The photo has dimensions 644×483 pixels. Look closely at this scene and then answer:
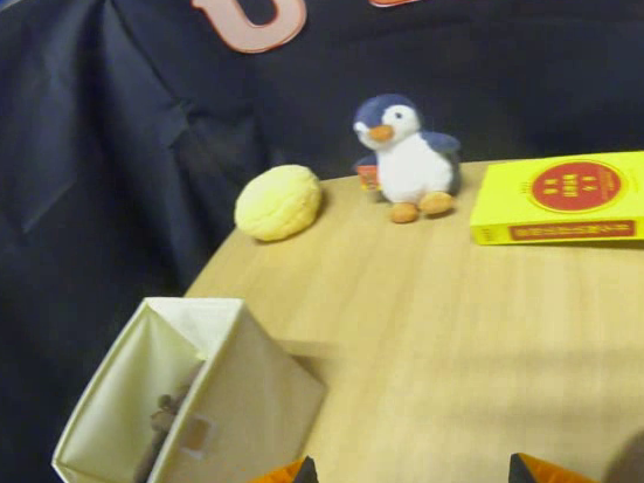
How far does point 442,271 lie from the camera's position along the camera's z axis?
47.6 cm

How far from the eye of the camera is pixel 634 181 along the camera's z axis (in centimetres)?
36.8

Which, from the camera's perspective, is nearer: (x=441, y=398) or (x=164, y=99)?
(x=441, y=398)

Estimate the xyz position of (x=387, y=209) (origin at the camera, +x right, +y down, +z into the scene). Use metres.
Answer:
(0.109, -0.063, 0.650)

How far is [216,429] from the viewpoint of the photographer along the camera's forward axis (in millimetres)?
256

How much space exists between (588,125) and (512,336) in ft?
1.637

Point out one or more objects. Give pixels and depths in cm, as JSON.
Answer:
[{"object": "flat yellow book", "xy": [574, 200], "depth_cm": 40.4}, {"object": "yellow round cushion", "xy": [278, 202], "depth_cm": 66.6}, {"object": "round wooden table", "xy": [535, 364], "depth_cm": 31.2}, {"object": "small plush penguin", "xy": [404, 159], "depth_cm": 56.5}, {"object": "cream fabric storage box", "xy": [196, 405], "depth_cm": 24.5}]

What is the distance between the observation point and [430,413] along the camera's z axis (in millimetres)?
322

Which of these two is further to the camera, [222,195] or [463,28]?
[222,195]

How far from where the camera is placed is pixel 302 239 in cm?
69.7

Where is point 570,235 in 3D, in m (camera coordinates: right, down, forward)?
(0.295, -0.020, 0.393)

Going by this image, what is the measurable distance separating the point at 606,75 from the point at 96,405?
917 mm

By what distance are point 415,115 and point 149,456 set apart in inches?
25.67

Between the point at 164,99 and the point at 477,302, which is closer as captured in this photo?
the point at 477,302

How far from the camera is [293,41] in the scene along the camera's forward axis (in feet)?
2.482

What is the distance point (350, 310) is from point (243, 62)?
2.547 feet

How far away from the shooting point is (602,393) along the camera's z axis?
0.251 m

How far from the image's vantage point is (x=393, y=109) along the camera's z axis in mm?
535
